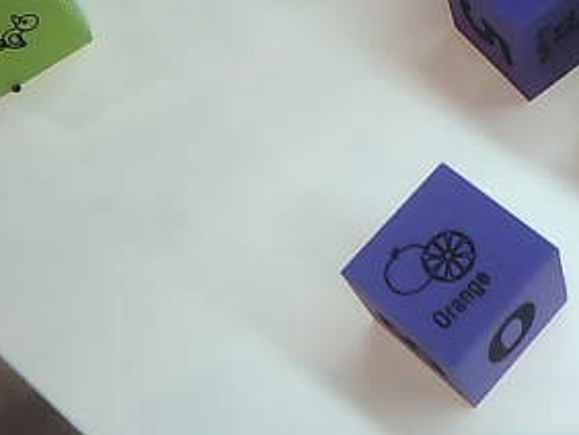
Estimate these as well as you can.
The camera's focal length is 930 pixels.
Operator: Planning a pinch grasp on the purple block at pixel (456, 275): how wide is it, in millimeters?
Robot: About 66mm.
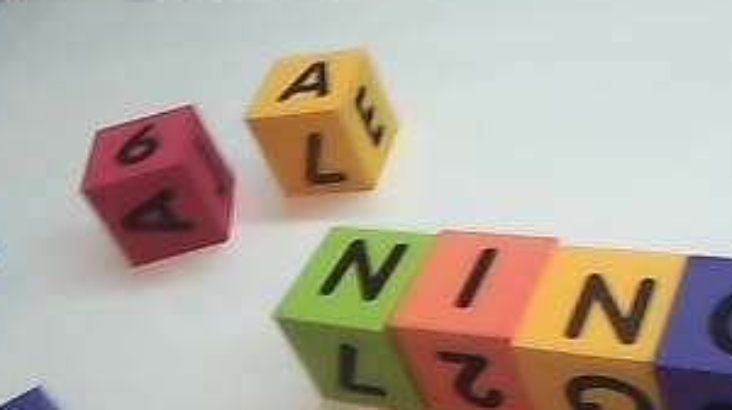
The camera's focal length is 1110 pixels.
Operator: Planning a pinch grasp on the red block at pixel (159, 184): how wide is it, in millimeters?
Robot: About 70mm.
